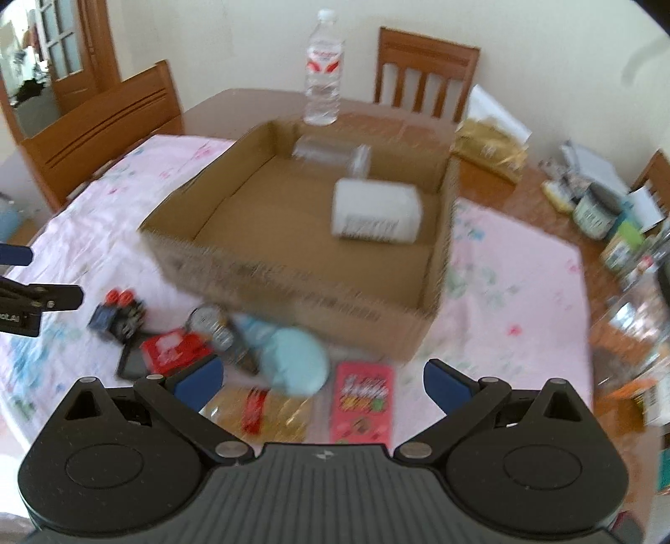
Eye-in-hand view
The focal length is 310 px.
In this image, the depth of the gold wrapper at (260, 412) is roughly 0.184 metres.
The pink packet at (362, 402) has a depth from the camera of 0.222 metres.
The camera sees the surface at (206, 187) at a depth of 0.305 metres.
